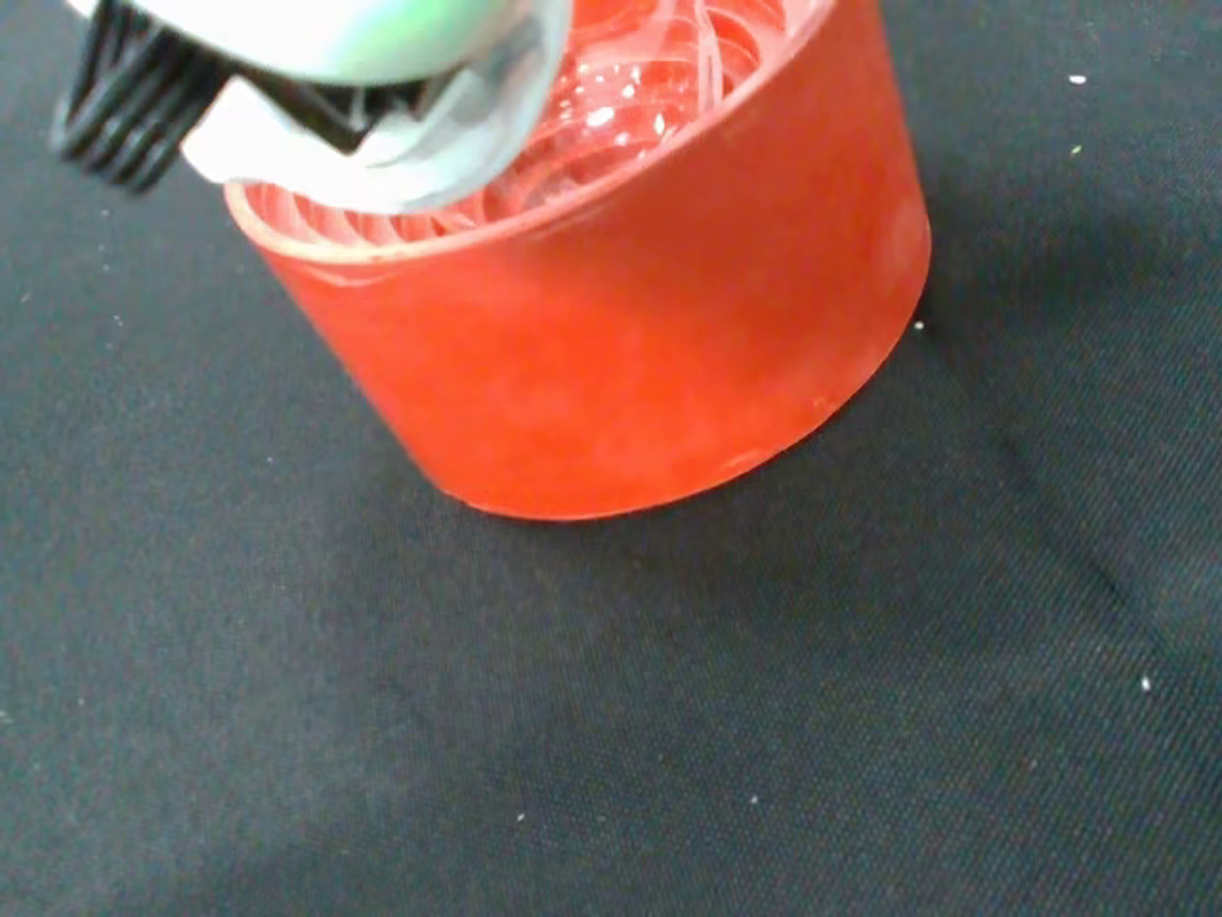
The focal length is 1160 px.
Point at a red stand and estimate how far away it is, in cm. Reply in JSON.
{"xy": [611, 325], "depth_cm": 14.0}
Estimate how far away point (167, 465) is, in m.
0.21
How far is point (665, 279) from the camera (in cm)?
13.8
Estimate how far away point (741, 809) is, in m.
0.13
